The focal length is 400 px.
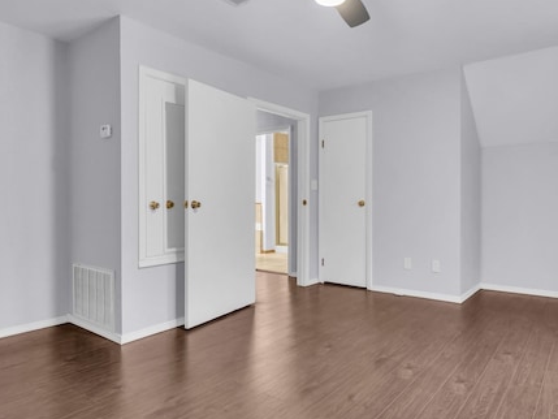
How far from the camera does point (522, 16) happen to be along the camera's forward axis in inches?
106

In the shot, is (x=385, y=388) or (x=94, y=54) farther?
(x=94, y=54)

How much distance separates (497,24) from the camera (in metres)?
2.82

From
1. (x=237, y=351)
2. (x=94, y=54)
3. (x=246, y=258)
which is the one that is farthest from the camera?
(x=246, y=258)

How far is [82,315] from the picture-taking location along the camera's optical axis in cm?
341

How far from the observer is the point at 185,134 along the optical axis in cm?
329

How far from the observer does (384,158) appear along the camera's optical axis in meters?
4.30

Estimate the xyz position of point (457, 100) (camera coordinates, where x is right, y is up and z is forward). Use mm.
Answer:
(1746, 1062, 3767)

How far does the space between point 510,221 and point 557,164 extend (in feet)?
2.48

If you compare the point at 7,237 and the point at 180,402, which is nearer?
the point at 180,402

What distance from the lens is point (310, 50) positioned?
3489 mm

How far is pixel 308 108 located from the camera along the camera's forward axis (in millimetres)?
4709

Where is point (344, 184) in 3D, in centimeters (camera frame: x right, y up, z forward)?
(76, 29, 459)

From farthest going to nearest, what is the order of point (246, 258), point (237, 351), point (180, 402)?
point (246, 258), point (237, 351), point (180, 402)

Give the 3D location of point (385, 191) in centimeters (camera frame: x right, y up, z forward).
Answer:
(117, 19, 429)

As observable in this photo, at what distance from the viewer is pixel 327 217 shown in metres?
4.74

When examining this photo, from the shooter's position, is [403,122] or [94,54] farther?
[403,122]

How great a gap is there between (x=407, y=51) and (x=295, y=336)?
8.44 ft

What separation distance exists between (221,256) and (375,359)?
1.61 meters

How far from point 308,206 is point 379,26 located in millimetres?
2293

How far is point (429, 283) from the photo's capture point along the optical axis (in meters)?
3.98

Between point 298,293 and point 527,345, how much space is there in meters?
2.28

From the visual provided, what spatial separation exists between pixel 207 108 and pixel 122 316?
5.65 ft
